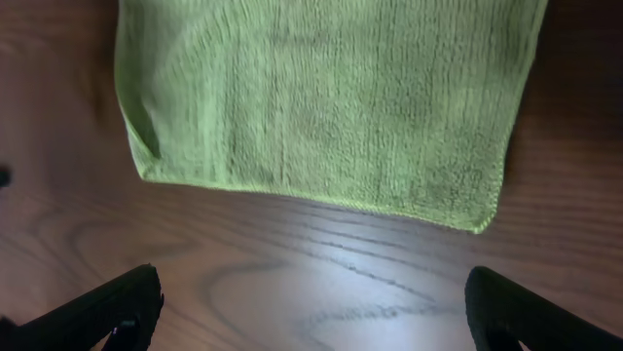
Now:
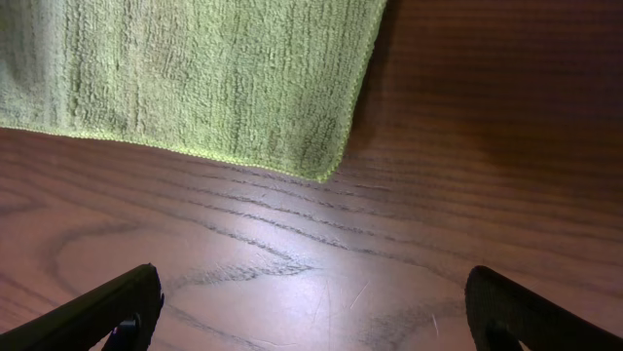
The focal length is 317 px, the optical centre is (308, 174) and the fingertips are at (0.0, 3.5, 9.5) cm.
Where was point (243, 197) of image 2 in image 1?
[382, 241]
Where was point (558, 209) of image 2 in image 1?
out of view
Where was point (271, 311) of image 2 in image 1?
[411, 347]
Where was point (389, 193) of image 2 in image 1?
[541, 239]
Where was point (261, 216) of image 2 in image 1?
[401, 259]
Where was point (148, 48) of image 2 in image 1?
[293, 114]
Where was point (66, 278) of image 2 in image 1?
[218, 308]
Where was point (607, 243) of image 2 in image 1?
out of view
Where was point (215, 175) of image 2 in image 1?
[354, 221]
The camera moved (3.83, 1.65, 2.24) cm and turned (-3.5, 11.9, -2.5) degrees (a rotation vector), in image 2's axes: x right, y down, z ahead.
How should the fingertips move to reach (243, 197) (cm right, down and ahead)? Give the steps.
Same point in image 1: (382, 241)
Lens distortion: small
With the camera's turn undone = (382, 241) rotated by (3.5, -11.9, 2.5) degrees = (312, 221)
Parallax in x = 312 - 243 = 69 px
Pixels from centre = 312 - 308 = 4 px
Depth = (focal length * move right - pixels from centre * move ahead) / parallax = (317 * 3.83 - 4 * 2.24) / 69 = (1214.11 - 8.96) / 69 = 1205.15 / 69 = 17.5 cm
Right of the camera = (x - centre x) * depth / focal length = (243 - 308) * 17.5 / 317 = -3.6 cm
Down from the camera = (y - centre y) * depth / focal length = (197 - 174) * 17.5 / 317 = 1.3 cm
Offset = (right, down, depth) - fingertips = (-3.6, 1.3, 17.5) - (0.0, 3.5, 9.5) = (-3.6, -2.2, 8.0) cm
Between the fingers? no
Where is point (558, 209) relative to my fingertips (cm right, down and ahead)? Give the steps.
Same point in image 1: out of view, so can't triangulate
Depth: about 13.2 cm
Right of the camera = (x - centre x) * depth / focal length = (558 - 308) * 13.2 / 317 = 10.4 cm
Down from the camera = (y - centre y) * depth / focal length = (209 - 174) * 13.2 / 317 = 1.5 cm
Offset = (right, down, depth) - fingertips = (10.4, 1.5, 13.2) - (0.0, 3.5, 9.5) = (10.4, -2.0, 3.7) cm
Between the fingers? no
